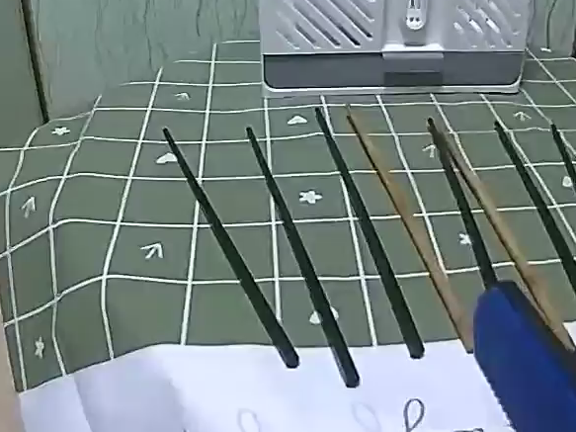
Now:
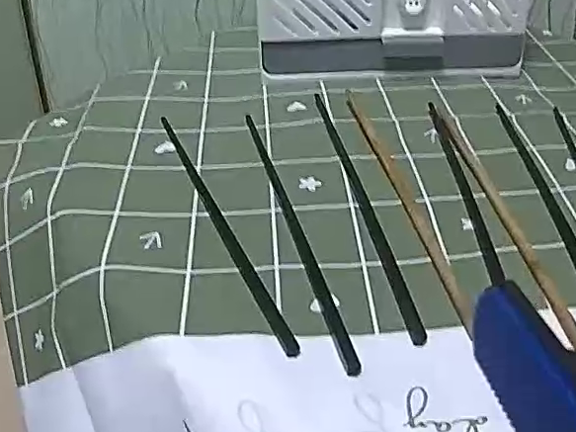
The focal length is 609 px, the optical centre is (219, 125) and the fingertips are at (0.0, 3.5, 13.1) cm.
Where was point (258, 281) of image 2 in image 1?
[258, 292]
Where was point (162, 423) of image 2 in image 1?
[161, 431]
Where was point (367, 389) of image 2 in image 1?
[364, 400]
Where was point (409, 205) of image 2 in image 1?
[408, 219]
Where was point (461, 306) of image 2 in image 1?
[459, 319]
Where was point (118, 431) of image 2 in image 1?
out of view
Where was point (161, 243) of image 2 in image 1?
[162, 254]
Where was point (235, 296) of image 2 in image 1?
[235, 307]
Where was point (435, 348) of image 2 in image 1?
[431, 361]
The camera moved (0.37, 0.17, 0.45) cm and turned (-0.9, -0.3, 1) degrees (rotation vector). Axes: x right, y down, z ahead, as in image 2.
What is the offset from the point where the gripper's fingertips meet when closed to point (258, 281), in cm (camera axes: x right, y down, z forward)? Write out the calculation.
Same point in image 1: (258, 292)
Lens distortion: small
Corrected for the turn = (258, 292) rotated by (0.9, 0.3, -1) degrees = (264, 281)
Shift in x = 264 - 258 = 6 px, too small to triangulate
Depth ≈ 32.2 cm
Right of the camera ≈ 2.1 cm
Down from the camera ≈ 8.4 cm
Offset = (right, down, depth) - fingertips = (2.1, 8.4, 32.2) - (0.0, 3.5, 13.1) = (2.1, 4.9, 19.1) cm
Would closing now pinch that exact spot? no
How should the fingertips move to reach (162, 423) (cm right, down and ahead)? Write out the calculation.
Same point in image 1: (161, 431)
Lens distortion: too large to triangulate
Depth ≈ 27.2 cm
Right of the camera ≈ -2.8 cm
Down from the camera ≈ 14.6 cm
Offset = (right, down, depth) - fingertips = (-2.8, 14.6, 27.2) - (0.0, 3.5, 13.1) = (-2.8, 11.1, 14.1) cm
Would closing now pinch that exact spot? no
